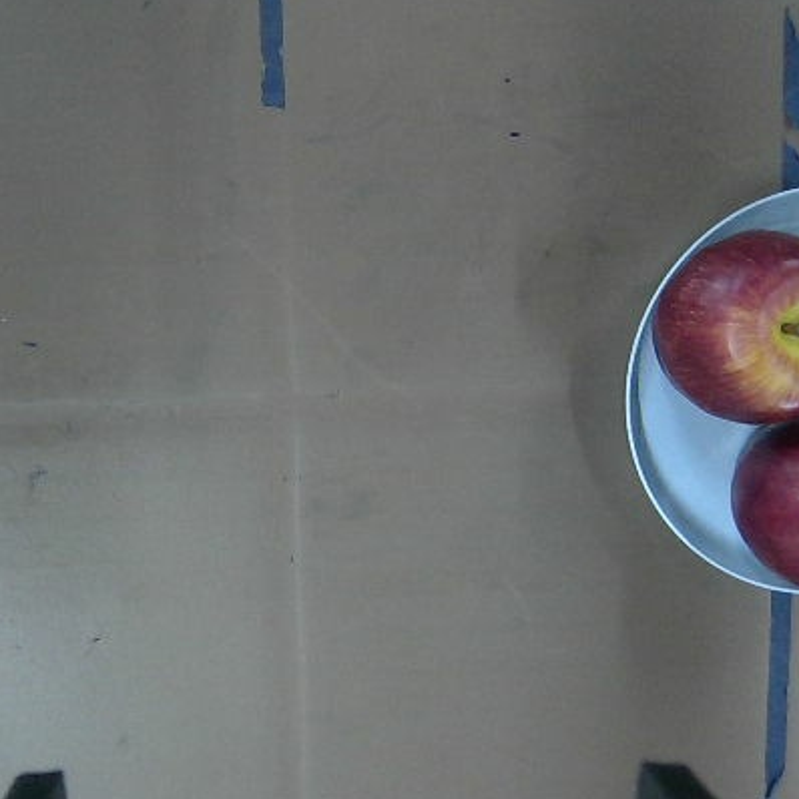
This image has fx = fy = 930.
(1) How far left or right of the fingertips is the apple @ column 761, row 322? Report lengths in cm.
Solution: 17 cm right
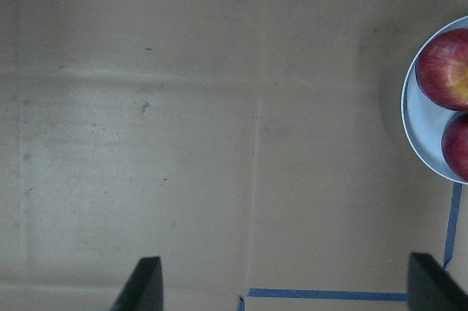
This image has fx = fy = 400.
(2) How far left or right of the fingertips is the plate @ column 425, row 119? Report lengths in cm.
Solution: 17 cm right
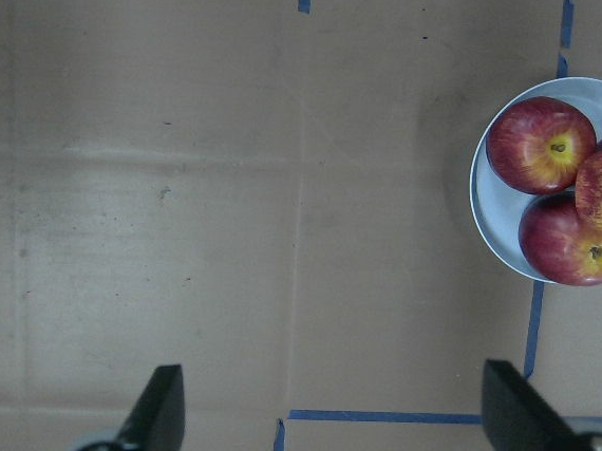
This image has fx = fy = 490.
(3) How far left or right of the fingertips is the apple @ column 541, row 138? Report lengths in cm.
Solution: 17 cm right
